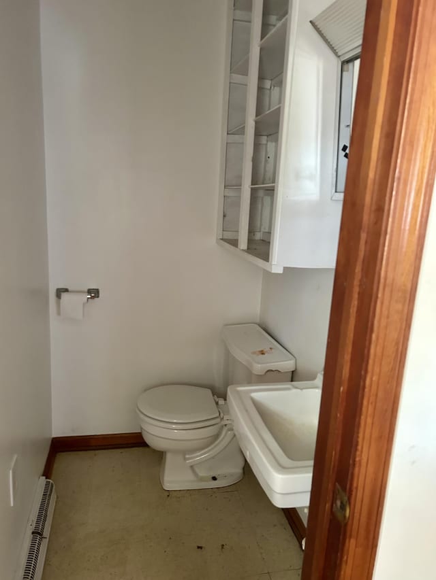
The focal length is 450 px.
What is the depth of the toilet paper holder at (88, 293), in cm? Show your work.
Edges: (55, 293), (99, 293)
True size ≈ 23.0 cm
Size in the image = 99 − 55 = 44 px
Depth = focal length × true size / size in the image = 450 × 23.0 / 44 = 235.2 cm
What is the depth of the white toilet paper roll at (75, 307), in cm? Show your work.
Edges: (73, 291), (73, 319)
True size ≈ 14.1 cm
Size in the image = 319 − 291 = 28 px
Depth = focal length × true size / size in the image = 450 × 14.1 / 28 = 226.6 cm
